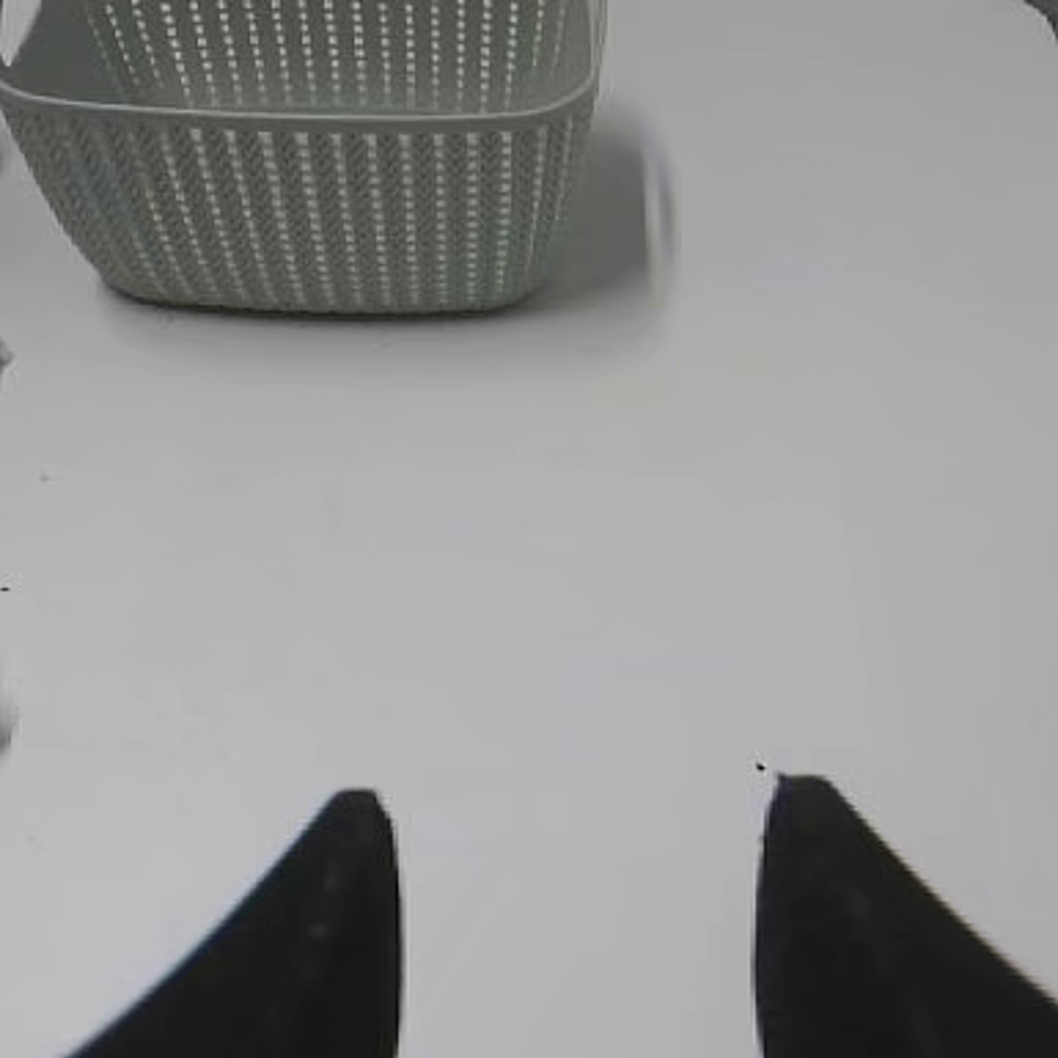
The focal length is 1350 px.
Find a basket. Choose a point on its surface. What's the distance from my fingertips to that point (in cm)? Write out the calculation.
Where the fingertips would meet: at (587, 893), depth: about 12.1 cm
Basket: at (364, 158), depth: about 43.4 cm
Forward = object depth - fingertip depth = 43.4 - 12.1 = 31.3 cm
Right of the fingertips: about -7.4 cm
Down from the fingertips: about -17.0 cm
Distance = sqrt(forward^2 + right^2 + down^2) = sqrt(31.3^2 + (-7.4)^2 + (-17.0)^2) = 36.4 cm
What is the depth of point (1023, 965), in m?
0.349
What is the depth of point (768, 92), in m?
0.598
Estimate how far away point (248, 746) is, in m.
0.383
